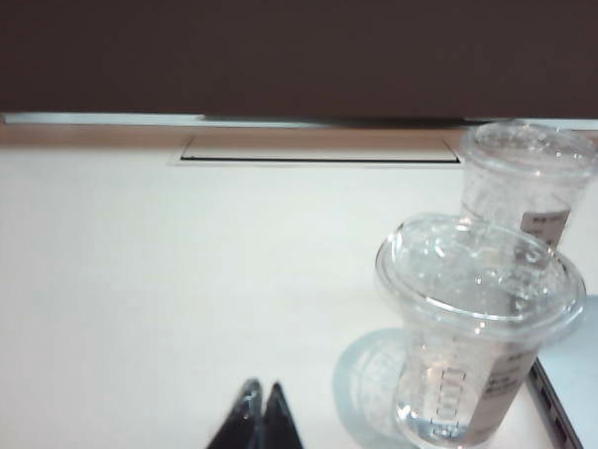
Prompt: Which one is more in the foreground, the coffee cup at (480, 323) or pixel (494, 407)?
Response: the coffee cup at (480, 323)

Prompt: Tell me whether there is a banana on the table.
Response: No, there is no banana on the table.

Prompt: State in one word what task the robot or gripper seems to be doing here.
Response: Grasping

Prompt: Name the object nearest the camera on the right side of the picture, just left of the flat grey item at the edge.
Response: A clear plastic cup with a lid.

